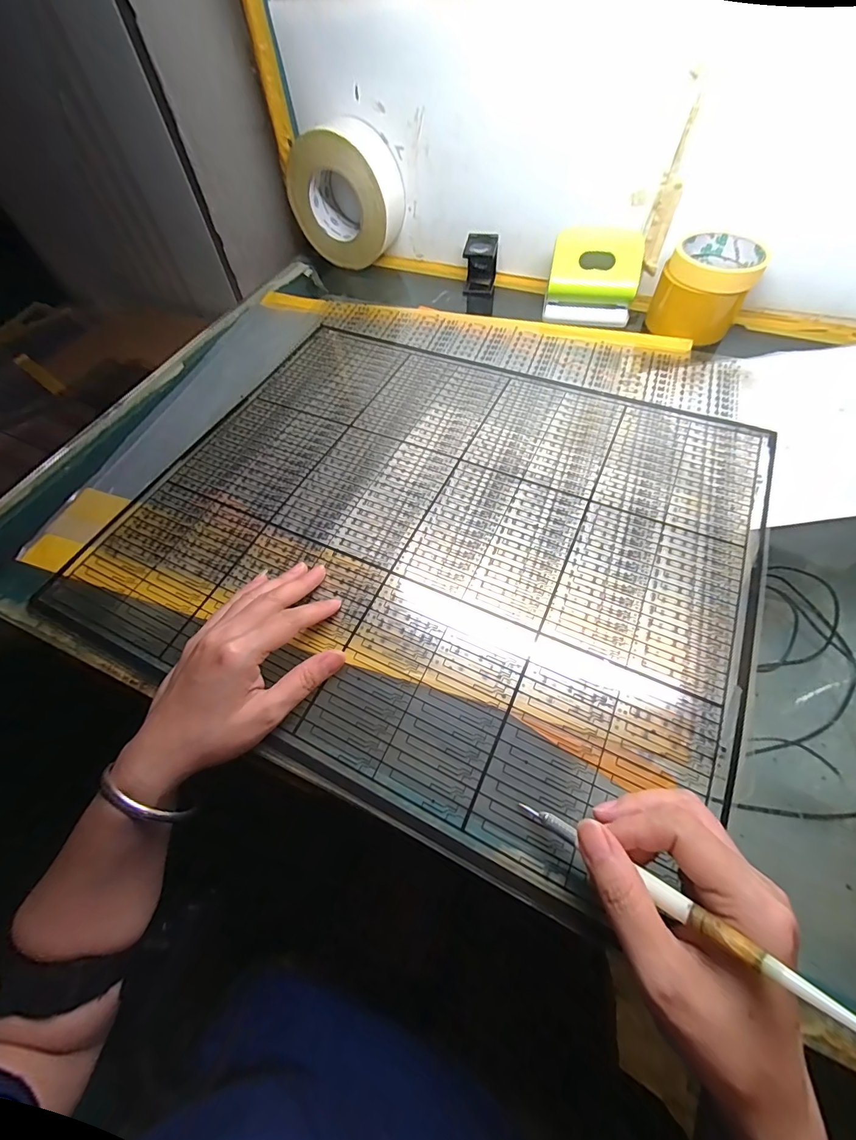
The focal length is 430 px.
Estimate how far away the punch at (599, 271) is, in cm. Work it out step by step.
Opposite edges: (548, 278), (640, 277)
Physical size ≈ 10.7 cm
Apparent size = sqrt((640 - 548)^2 + (278 - 277)^2) = 92 px
Distance = focal length * physical size / apparent size = 430 * 10.7 / 92 = 50.0 cm
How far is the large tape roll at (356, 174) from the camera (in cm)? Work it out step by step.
Opposite edges: (345, 117), (345, 269)
Physical size ≈ 20.4 cm
Apparent size = 269 - 117 = 152 px
Distance = focal length * physical size / apparent size = 430 * 20.4 / 152 = 57.7 cm
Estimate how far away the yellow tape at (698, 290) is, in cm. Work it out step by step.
Opposite edges: (736, 234), (692, 347)
Physical size ≈ 13.5 cm
Apparent size = sqrt((736 - 692)^2 + (347 - 234)^2) = 121 px
Distance = focal length * physical size / apparent size = 430 * 13.5 / 121 = 48.0 cm
